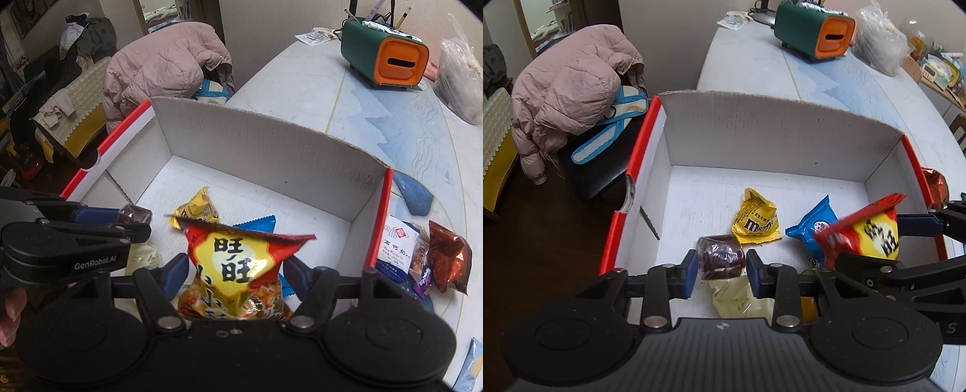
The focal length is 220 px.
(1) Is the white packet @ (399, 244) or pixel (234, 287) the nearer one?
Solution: pixel (234, 287)
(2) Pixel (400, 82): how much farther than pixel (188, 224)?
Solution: 22.4cm
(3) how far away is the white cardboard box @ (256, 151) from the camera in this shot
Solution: 23.7cm
